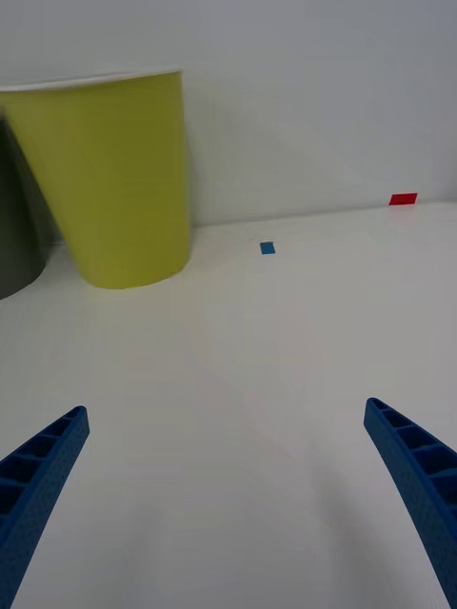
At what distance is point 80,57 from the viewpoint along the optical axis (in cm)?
47.7

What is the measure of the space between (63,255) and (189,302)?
0.26 metres

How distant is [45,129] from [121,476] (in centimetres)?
31.8

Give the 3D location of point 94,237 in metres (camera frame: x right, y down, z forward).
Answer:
(-0.149, -0.080, 0.428)

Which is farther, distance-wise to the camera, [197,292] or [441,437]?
[197,292]

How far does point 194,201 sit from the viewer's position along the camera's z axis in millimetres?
601

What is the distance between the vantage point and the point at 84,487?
255 millimetres

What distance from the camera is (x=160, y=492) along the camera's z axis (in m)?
0.25

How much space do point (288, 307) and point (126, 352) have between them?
0.18m

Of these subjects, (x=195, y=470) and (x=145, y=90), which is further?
(x=145, y=90)

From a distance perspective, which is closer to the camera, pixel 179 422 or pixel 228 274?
pixel 179 422

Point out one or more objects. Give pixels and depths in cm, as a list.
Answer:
- light green bin (109, 176): 38.4 cm

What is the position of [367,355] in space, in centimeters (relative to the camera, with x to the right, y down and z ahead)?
(12.9, 4.4, 33.9)

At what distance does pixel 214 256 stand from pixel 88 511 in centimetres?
36.1

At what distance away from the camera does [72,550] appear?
22.2 centimetres

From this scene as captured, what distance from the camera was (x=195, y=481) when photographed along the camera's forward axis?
25.2cm

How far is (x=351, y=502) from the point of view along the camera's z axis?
0.761 ft

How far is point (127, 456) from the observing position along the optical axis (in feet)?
0.90
